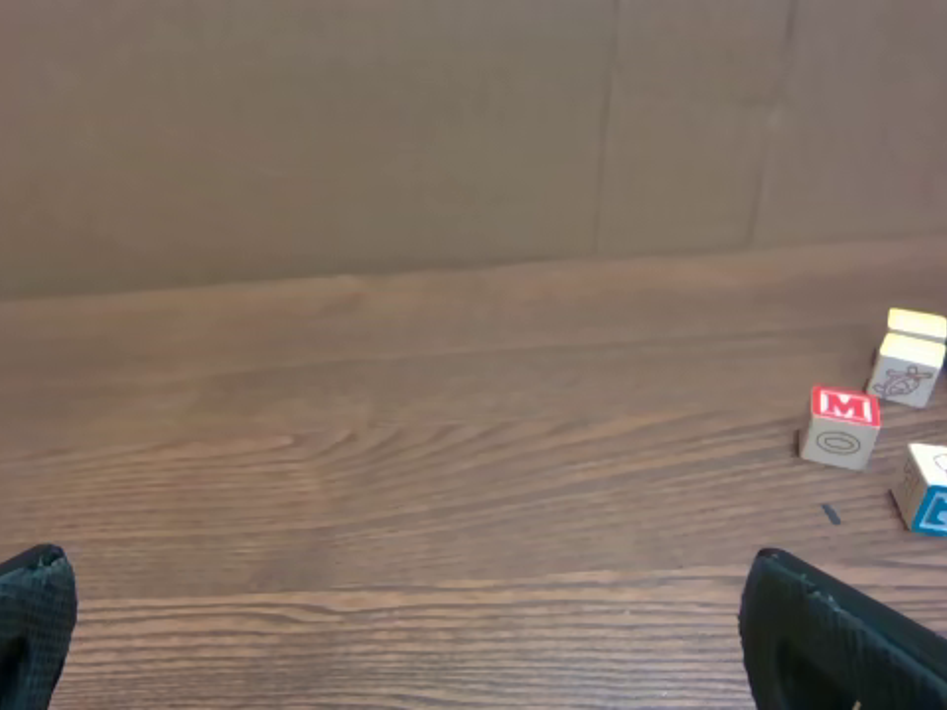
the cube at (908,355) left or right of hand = right
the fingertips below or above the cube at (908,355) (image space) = below
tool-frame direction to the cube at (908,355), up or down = down
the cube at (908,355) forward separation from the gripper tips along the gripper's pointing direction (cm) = 26.6
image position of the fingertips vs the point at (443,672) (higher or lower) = higher
